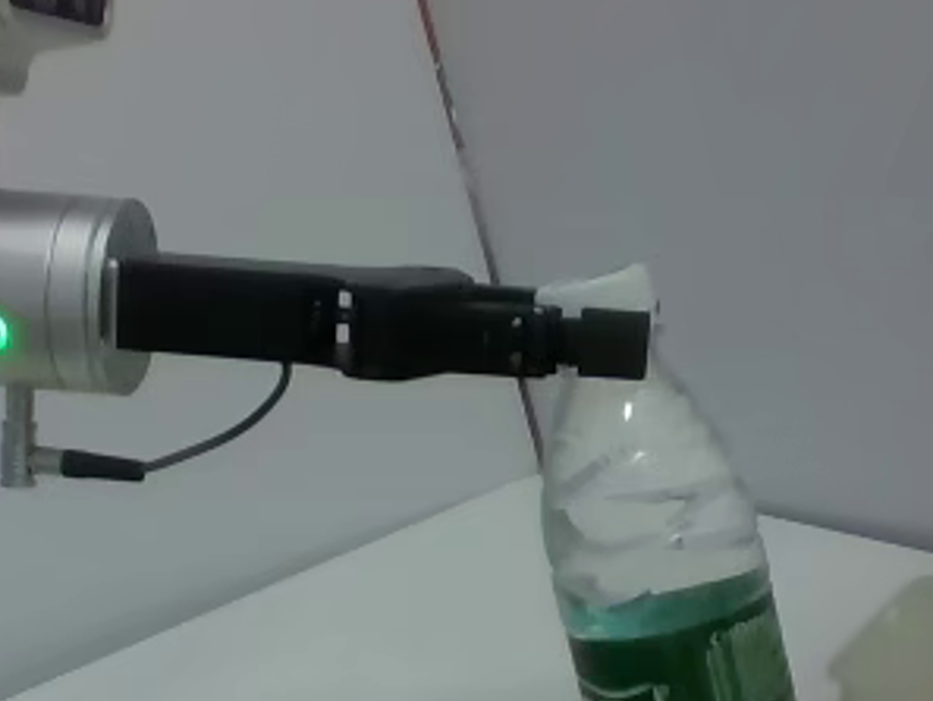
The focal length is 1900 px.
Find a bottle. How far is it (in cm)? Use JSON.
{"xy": [654, 548], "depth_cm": 50.4}
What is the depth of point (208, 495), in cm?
99.3
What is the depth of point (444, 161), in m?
1.009
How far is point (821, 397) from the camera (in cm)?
83.0
